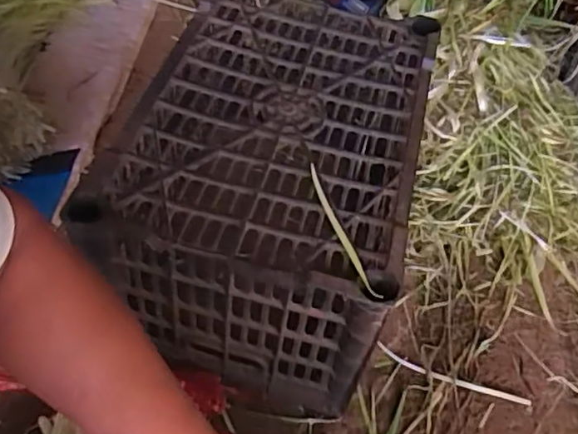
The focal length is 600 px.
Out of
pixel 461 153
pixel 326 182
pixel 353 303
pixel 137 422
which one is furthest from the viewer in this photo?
pixel 461 153

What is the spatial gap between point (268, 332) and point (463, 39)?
0.621 metres

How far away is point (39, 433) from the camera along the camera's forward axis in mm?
423

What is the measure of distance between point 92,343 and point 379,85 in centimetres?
53.3

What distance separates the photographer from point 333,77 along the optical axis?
2.541ft

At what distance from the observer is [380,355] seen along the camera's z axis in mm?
840

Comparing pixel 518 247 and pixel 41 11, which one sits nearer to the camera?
pixel 518 247

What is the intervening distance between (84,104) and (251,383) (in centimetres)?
58.4

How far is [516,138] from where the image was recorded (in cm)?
98.9

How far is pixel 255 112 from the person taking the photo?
728mm

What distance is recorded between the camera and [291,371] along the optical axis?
29.20 inches

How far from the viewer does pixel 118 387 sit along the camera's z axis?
1.156 feet

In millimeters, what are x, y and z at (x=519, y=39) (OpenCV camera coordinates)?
(398, -306, 1016)

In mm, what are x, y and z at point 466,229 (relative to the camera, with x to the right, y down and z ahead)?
(280, 20, 945)

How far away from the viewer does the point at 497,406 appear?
794 millimetres

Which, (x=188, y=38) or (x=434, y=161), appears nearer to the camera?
(x=188, y=38)

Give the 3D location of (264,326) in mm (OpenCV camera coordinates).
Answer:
(-27, 121, 675)

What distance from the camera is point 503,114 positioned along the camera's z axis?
99.7 centimetres

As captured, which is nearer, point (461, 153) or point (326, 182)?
point (326, 182)

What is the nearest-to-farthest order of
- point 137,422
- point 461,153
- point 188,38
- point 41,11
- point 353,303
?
point 137,422 → point 353,303 → point 188,38 → point 461,153 → point 41,11

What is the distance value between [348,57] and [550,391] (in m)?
0.527

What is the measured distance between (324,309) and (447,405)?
0.282 m

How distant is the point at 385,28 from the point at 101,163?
44.3 centimetres
